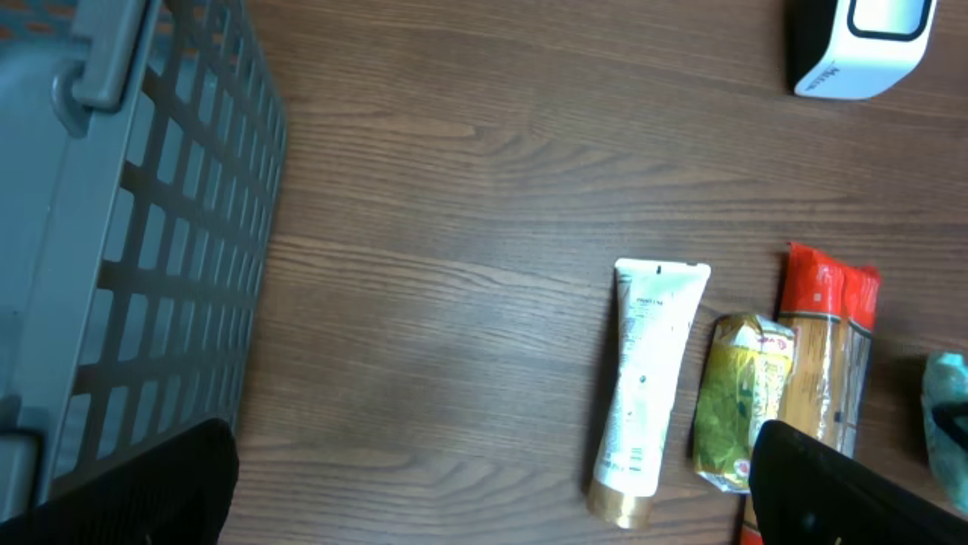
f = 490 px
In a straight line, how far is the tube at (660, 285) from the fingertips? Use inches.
Around 13.2 inches.

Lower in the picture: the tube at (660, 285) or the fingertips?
The fingertips.

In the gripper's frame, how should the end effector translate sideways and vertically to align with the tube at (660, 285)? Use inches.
Right by 5.5 inches, then down by 4.4 inches.

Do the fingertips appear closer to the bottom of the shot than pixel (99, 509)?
No.

